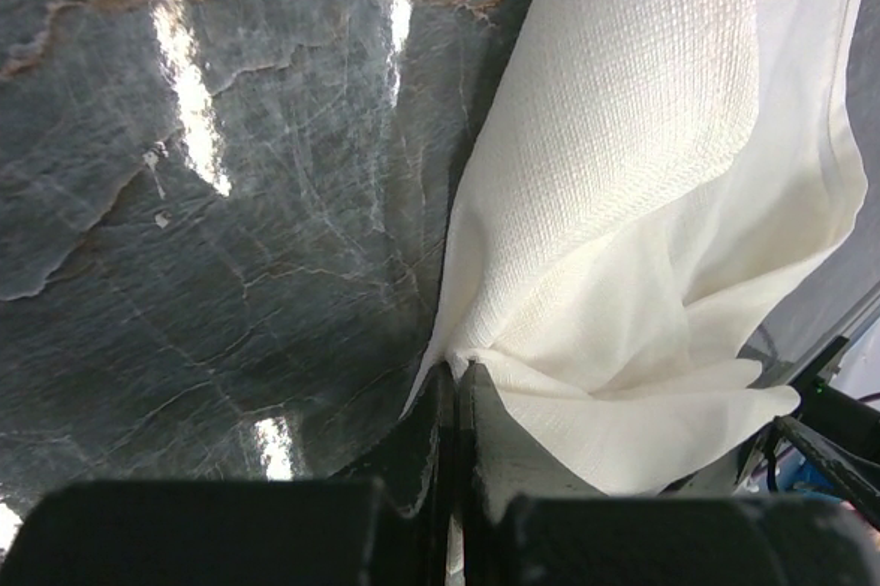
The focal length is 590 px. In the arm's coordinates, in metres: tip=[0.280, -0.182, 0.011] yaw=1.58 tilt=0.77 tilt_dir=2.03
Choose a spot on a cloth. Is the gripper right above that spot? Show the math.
Cloth: at (663, 174)
Spot straight below the gripper: (440, 363)
Offset right in the picture ≈ 0.040 m
Offset up in the picture ≈ 0.050 m
Picture right, in the arm's axes = (cos(yaw), sin(yaw)) = (cos(1.58), sin(1.58)) = (-0.009, 1.000)
Picture up, in the arm's axes = (-sin(yaw), cos(yaw)) = (-1.000, -0.009)
Move = offset right × picture right + offset up × picture up = 0.040 × (-0.009, 1.000) + 0.050 × (-1.000, -0.009) = (-0.050, 0.040) m
Target = tip + move = (0.280, -0.182) + (-0.050, 0.040) = (0.230, -0.142) m
Length of the move = √((-0.050)² + 0.040²) = 0.064 m
Lined up (within 0.02 m)? 0.064 ≥ 0.02, so no
